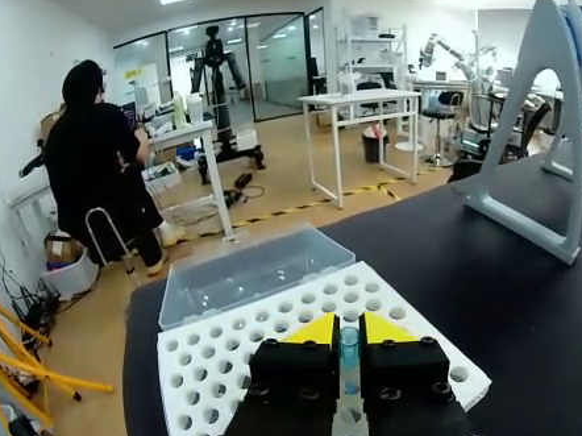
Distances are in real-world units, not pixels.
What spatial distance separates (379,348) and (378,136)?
2.623 m

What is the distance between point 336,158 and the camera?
176.0 cm

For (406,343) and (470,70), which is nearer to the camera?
(406,343)

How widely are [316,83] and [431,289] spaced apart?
19.330ft

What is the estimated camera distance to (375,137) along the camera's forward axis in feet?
8.106

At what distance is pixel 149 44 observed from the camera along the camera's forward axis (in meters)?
4.197

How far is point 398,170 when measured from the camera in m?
2.294

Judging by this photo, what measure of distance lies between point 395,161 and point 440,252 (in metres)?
2.601

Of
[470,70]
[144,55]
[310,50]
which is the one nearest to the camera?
[470,70]

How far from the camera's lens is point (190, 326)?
13.5cm

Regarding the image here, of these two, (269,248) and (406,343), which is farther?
(269,248)

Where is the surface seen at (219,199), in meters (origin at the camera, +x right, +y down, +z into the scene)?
(-0.448, -0.110, 1.696)

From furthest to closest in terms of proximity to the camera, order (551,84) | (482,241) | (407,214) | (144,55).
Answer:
(144,55)
(551,84)
(407,214)
(482,241)

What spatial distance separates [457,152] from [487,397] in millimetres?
3179

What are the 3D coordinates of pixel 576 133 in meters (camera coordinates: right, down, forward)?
(0.253, -0.078, 0.144)

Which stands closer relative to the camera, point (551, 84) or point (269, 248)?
point (269, 248)

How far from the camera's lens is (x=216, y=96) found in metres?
2.650

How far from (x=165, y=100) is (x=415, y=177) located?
15.954 feet

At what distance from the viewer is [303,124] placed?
15.095ft

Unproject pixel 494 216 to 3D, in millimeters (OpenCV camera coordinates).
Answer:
(242, 0, 271)

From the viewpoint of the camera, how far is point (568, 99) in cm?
14.0

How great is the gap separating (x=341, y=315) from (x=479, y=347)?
0.381ft

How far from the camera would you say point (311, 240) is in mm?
238
